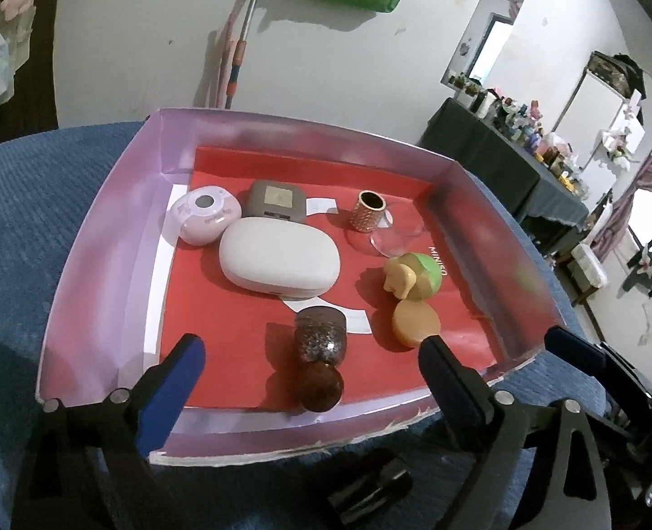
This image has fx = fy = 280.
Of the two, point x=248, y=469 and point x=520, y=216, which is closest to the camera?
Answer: Point x=248, y=469.
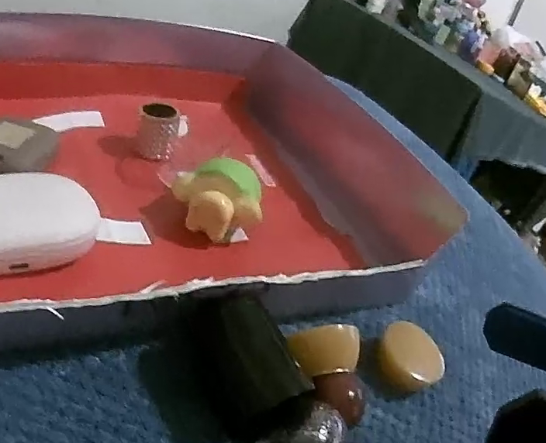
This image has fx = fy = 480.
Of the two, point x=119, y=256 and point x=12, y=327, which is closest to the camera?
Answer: Point x=12, y=327.
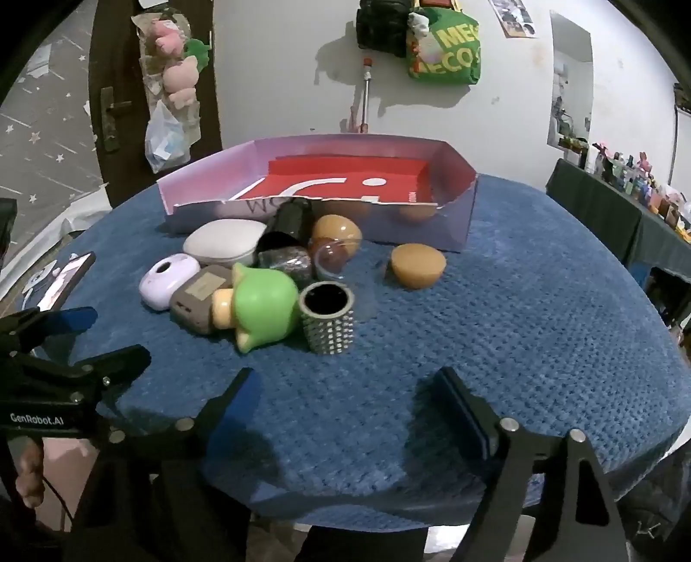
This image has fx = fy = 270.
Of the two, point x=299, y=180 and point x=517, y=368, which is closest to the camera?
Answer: Point x=517, y=368.
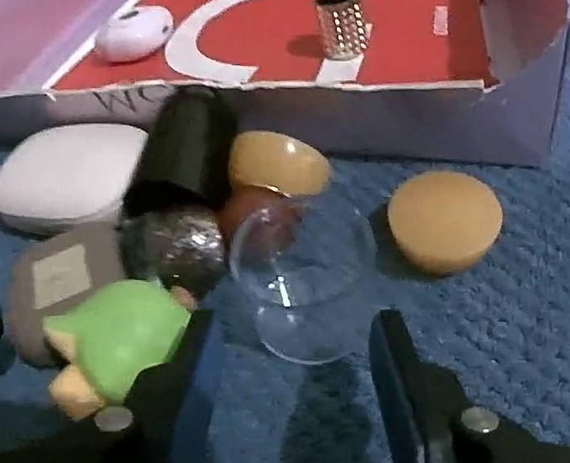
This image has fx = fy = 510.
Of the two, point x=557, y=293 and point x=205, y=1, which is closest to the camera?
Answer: Point x=557, y=293.
